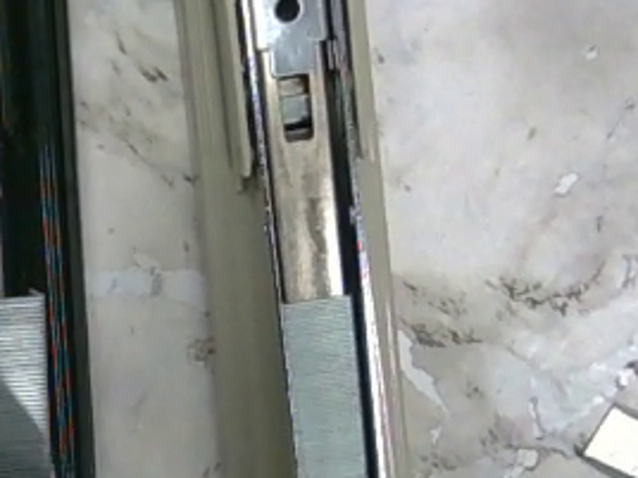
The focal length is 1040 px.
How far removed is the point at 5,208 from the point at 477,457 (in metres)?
0.111

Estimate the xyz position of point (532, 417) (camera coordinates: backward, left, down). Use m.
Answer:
(-0.221, -0.041, 0.036)

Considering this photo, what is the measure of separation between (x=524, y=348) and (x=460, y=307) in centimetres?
1.5

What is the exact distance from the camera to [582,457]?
0.224 metres

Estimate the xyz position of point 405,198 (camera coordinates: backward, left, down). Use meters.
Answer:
(-0.210, -0.015, -0.007)

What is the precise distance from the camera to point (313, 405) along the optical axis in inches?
7.28

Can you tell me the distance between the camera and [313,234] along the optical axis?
0.595ft

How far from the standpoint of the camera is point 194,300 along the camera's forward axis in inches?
8.17

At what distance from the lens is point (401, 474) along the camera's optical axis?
0.206 m

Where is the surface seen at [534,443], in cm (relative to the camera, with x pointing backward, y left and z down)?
(-22.2, -4.2, 4.2)

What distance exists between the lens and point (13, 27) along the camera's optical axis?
0.563ft

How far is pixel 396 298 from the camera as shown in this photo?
21.3 centimetres

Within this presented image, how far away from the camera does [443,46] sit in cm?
20.7

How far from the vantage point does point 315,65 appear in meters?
0.178

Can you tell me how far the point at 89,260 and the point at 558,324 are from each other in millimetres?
92
